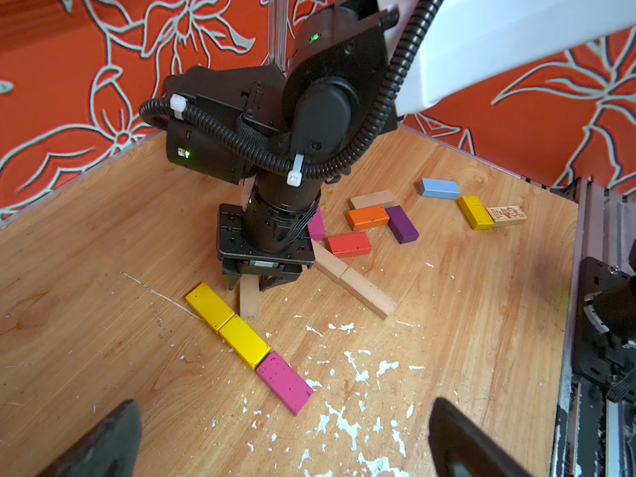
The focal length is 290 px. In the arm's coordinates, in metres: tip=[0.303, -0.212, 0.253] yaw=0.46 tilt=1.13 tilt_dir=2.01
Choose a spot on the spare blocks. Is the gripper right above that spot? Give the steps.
Spare blocks: pixel (367, 217)
Going straight down, the gripper lands at: (274, 462)
Gap right in the picture ≈ 0.139 m
Gap up in the picture ≈ 0.296 m
Picture right, in the arm's axes = (cos(yaw), sin(yaw)) = (cos(0.46), sin(0.46)) = (0.896, 0.444)
Picture up, in the arm's axes = (-sin(yaw), cos(yaw)) = (-0.444, 0.896)
Move = gap right × picture right + gap up × picture up = 0.139 × (0.896, 0.444) + 0.296 × (-0.444, 0.896) = (-0.007, 0.327) m
Goal = tip + move = (0.303, -0.212) + (-0.007, 0.327) = (0.296, 0.115) m
Distance to move = √((-0.007)² + 0.327²) = 0.327 m
Lined up (within 0.02 m)? 0.327 ≥ 0.02, so no
